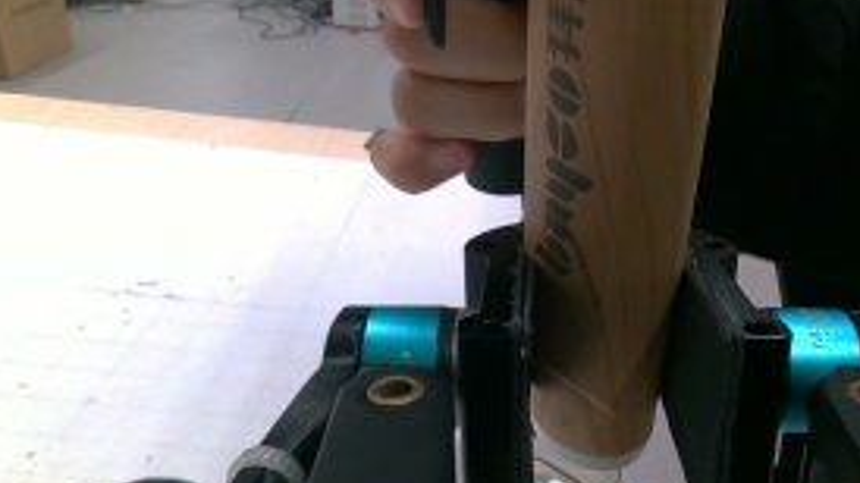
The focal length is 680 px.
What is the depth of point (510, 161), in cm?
20.1
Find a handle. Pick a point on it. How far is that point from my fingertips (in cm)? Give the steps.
Where the fingertips would meet: pixel (585, 295), depth: about 11.4 cm
Handle: pixel (626, 7), depth: about 7.5 cm
Forward = object depth - fingertip depth = 7.5 - 11.4 = -3.9 cm
Right of the fingertips: about 0.1 cm
Down from the fingertips: about -3.4 cm
Straight-line distance = sqrt(forward^2 + right^2 + down^2) = sqrt((-3.9)^2 + 0.1^2 + (-3.4)^2) = 5.2 cm
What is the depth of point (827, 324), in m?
0.081
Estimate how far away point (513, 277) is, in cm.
9.0
